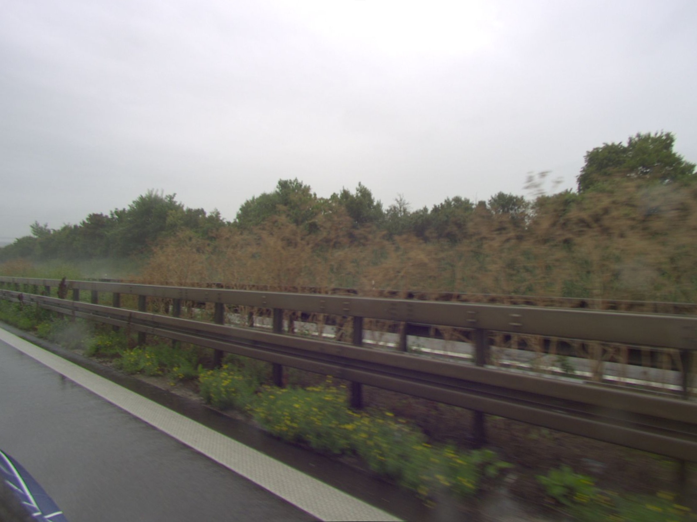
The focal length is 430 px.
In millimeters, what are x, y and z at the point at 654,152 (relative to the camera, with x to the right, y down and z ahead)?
(20042, -6925, 27791)

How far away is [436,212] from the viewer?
37.7 meters

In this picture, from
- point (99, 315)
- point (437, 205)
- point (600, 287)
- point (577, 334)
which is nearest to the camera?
point (577, 334)

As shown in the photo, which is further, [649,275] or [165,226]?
[165,226]

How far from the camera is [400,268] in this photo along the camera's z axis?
5290 mm

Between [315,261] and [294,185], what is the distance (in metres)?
14.8

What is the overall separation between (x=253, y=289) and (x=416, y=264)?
4.80m

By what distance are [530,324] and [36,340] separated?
1054 centimetres

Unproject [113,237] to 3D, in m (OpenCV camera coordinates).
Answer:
(-42.16, -4.06, 79.62)

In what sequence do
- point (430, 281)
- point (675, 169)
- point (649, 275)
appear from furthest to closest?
point (675, 169)
point (430, 281)
point (649, 275)

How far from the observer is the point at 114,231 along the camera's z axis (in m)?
80.8

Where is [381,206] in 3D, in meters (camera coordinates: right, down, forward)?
(3.56, -5.64, 46.28)

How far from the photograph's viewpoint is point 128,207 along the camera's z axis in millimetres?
76721

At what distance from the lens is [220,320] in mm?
10963

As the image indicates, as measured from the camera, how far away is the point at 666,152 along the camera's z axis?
89.0ft

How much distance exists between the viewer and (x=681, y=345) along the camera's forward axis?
247 cm

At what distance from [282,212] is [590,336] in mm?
47629

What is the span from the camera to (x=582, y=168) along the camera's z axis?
30.1 metres

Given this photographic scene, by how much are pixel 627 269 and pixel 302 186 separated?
165 feet

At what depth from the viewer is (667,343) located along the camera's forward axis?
248 centimetres

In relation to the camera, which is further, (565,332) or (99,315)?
(99,315)

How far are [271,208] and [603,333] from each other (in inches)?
2097

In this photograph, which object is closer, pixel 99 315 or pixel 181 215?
pixel 99 315
